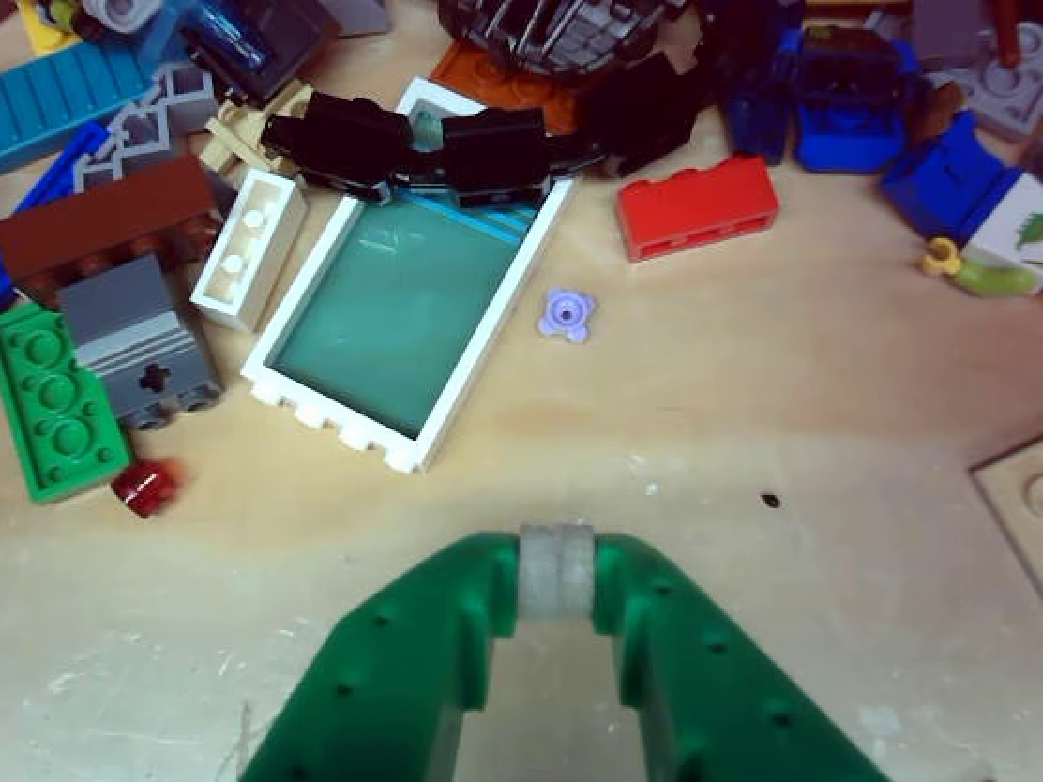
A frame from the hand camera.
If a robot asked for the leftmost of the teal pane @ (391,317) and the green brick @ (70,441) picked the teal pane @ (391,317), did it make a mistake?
Yes
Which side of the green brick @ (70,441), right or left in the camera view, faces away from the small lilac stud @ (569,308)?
Left
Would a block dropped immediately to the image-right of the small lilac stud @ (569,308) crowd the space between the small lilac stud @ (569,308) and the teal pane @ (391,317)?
No
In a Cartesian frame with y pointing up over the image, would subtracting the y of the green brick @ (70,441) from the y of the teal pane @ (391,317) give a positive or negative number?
Positive
